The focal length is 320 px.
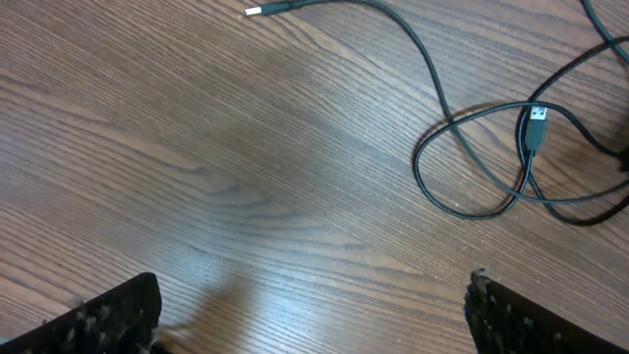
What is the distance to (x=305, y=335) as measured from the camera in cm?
34.6

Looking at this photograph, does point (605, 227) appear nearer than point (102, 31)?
No

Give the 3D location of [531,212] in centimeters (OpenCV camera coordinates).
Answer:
(22.1, 3.6, 32.5)

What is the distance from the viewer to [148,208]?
31.5 centimetres

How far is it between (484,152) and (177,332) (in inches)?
14.56

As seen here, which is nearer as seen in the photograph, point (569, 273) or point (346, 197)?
point (346, 197)

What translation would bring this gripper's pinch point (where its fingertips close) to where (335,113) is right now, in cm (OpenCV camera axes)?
(2.0, -9.4, 20.7)

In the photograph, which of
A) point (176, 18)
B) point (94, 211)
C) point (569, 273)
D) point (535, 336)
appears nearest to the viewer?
point (535, 336)

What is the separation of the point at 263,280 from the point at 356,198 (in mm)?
129

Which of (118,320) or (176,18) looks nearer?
(118,320)

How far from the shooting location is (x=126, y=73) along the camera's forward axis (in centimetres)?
29.0

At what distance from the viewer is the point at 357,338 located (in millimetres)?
348

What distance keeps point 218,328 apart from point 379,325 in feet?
0.572

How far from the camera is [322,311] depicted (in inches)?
13.42

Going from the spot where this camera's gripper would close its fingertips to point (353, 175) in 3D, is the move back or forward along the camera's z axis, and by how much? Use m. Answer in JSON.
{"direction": "forward", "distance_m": 0.218}

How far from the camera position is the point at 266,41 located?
0.288m

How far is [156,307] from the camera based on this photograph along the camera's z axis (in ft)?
0.311

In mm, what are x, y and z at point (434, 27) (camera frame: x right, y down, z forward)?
(109, -137, 289)

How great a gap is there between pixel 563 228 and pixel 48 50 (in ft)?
1.734

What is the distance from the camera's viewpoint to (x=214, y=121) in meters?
0.300

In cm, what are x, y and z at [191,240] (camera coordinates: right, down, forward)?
(-12.6, 6.4, 32.2)

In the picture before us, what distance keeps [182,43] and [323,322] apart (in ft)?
1.019

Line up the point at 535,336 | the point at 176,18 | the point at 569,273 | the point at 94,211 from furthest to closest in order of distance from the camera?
the point at 569,273
the point at 94,211
the point at 176,18
the point at 535,336

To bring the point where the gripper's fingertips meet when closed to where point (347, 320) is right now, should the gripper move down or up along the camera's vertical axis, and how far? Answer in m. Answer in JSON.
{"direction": "down", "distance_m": 0.120}

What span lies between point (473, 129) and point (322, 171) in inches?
5.95

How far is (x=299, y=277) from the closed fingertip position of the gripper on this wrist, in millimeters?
248

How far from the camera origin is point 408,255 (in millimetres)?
331
